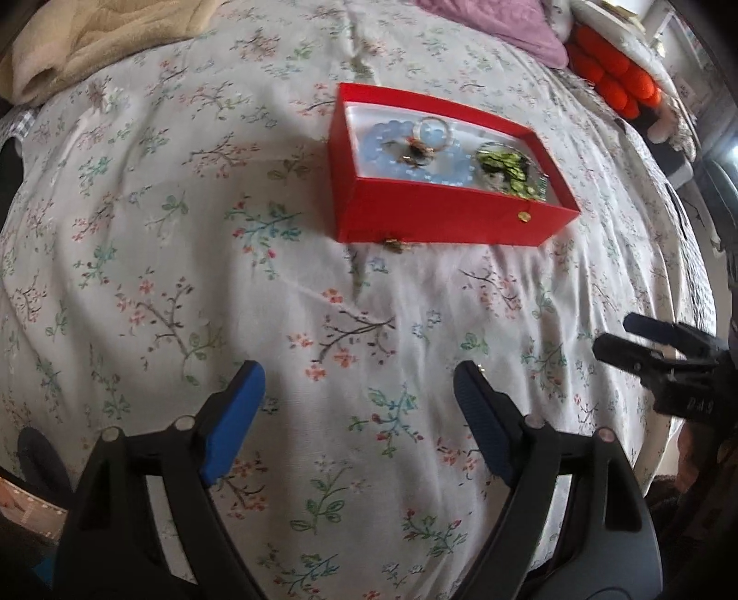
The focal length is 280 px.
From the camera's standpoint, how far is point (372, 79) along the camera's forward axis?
230 mm

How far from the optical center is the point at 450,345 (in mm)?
164

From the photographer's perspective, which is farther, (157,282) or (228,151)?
(228,151)

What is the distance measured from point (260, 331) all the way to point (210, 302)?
34 mm

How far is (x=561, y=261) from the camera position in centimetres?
20.6

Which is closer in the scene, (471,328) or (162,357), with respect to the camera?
(162,357)

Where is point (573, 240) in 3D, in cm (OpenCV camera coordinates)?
(21.0, -4.9, 21.4)

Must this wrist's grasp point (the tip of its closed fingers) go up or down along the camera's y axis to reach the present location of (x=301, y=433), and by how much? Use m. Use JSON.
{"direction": "down", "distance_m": 0.035}

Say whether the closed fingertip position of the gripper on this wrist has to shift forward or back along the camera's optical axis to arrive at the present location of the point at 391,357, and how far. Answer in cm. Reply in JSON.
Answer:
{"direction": "forward", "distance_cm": 2.2}

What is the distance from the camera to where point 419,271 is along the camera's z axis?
174 mm

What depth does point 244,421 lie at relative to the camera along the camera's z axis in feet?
0.28

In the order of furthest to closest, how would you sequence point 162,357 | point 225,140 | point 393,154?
point 225,140 → point 393,154 → point 162,357

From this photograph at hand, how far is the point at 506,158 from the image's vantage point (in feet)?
0.54

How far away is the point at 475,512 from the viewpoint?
124 mm

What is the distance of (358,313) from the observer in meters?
0.16

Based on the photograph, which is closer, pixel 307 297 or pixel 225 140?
pixel 307 297

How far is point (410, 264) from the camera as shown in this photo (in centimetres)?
17.4

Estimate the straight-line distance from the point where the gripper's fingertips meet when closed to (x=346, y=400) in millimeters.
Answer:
23

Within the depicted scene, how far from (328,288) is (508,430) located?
0.384 ft

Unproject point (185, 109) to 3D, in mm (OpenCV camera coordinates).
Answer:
(-155, -163, 181)

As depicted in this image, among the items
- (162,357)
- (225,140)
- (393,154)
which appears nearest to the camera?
(162,357)

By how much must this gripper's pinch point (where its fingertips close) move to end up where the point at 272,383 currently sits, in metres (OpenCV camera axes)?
(-0.042, 0.011, 0.001)

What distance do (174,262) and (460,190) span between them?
166 mm

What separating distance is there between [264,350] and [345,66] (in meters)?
0.29

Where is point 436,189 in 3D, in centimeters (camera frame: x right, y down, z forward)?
(3.9, -5.1, 13.1)

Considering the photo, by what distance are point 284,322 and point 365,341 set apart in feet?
0.15

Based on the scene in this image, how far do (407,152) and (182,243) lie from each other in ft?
0.49
